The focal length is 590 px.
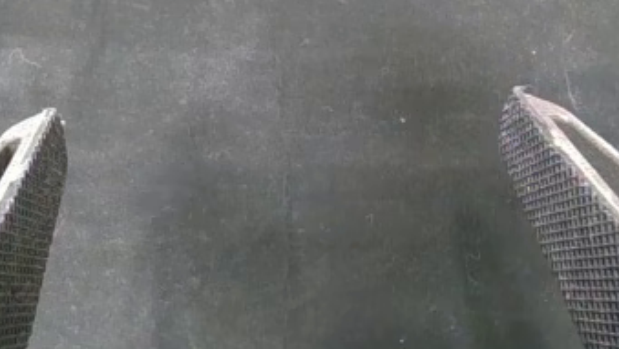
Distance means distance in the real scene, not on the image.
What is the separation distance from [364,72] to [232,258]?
0.272ft

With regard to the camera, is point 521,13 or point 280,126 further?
point 521,13

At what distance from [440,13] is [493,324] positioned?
114 millimetres

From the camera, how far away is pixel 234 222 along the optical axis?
19.5cm

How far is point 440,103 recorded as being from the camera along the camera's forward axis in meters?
0.22

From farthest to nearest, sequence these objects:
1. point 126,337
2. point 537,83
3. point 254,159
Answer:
point 537,83 → point 254,159 → point 126,337

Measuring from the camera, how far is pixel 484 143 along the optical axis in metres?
0.21

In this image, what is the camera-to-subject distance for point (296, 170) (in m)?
0.20

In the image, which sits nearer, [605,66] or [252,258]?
[252,258]

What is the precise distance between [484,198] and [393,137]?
0.118 feet

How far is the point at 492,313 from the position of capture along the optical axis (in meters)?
0.20

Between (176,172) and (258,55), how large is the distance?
5.4 cm

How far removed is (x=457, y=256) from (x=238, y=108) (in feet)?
0.29

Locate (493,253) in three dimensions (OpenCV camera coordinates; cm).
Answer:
(5.9, 2.5, 20.2)

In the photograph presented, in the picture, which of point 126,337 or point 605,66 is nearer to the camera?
point 126,337

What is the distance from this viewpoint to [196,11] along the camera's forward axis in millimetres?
218

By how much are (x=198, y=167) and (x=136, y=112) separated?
0.101 feet

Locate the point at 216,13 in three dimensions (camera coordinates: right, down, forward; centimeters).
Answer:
(-3.6, -6.1, 21.9)

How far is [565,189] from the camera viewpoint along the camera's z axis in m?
0.11

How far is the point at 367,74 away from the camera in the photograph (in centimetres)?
21.8

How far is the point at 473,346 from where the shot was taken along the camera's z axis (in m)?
0.19

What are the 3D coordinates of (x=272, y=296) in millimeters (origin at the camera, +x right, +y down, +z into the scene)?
(-12, 39, 189)

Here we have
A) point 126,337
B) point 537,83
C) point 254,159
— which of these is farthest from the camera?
point 537,83
